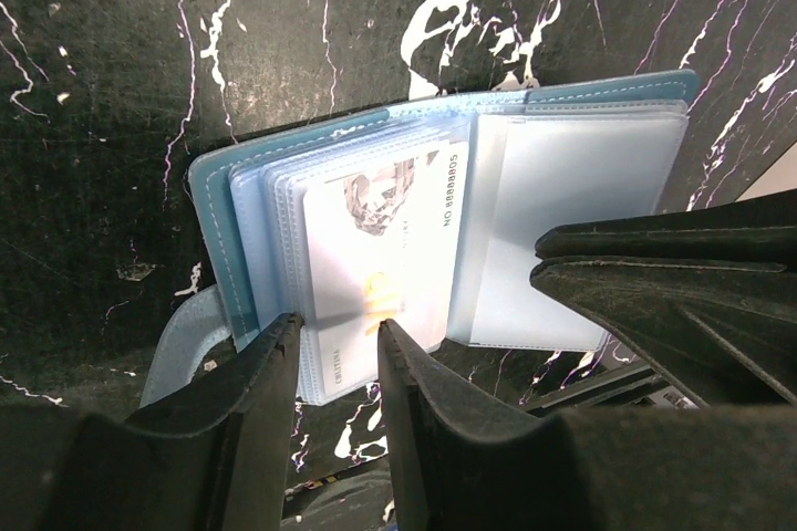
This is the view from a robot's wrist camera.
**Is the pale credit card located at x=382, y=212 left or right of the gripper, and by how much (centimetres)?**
Estimate: 1.4 cm to the right.

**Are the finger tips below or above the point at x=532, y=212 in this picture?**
The finger tips appear below the point at x=532, y=212 in the picture.

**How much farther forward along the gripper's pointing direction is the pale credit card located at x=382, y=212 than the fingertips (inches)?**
Close to 0.7 in.

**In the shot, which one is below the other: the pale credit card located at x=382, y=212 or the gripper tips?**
The gripper tips appear below the pale credit card located at x=382, y=212 in the shot.

